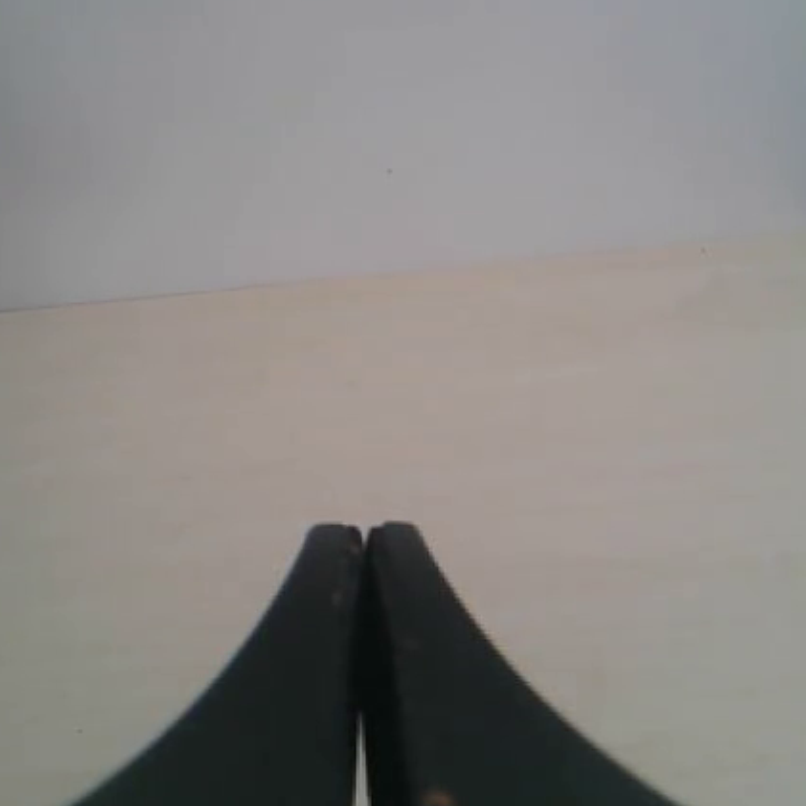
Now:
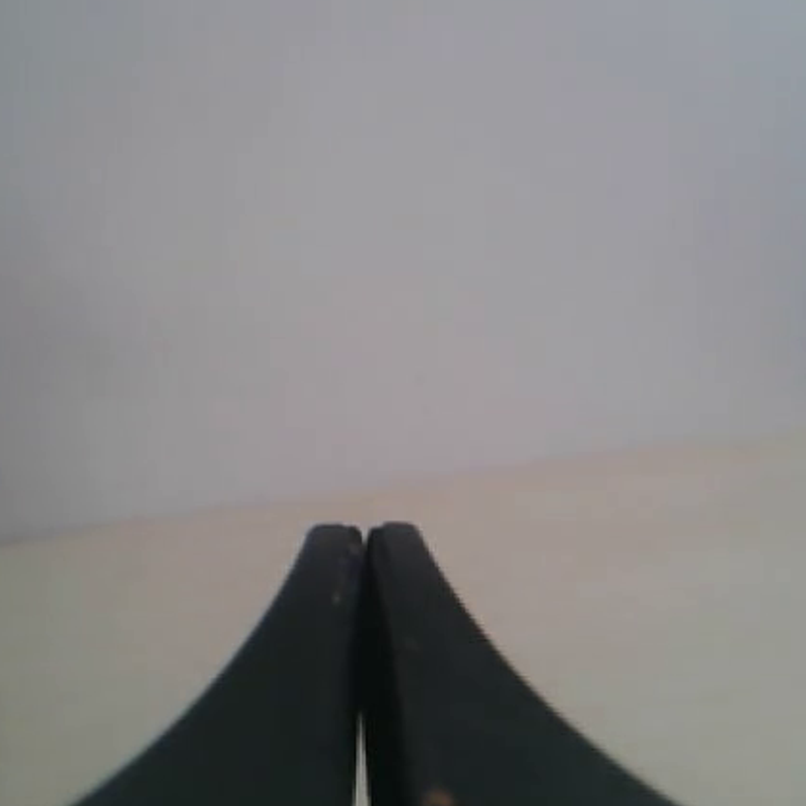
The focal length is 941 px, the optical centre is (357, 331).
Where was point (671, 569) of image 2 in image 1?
[630, 362]
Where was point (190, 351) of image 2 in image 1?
[148, 119]
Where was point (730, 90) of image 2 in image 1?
out of view
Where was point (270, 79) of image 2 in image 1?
out of view
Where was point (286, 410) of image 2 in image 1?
[250, 190]
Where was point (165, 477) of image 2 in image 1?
[122, 253]
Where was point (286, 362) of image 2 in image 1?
[251, 138]
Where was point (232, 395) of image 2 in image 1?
[193, 170]
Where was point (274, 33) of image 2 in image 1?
out of view
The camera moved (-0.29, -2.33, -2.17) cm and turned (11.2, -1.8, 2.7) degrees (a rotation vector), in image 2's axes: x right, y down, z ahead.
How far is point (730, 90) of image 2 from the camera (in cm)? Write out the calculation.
In image 1: out of view, so can't triangulate
Depth ≈ 62.9 cm
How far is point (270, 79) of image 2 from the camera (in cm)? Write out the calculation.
In image 1: out of view, so can't triangulate
Depth ≈ 60.4 cm
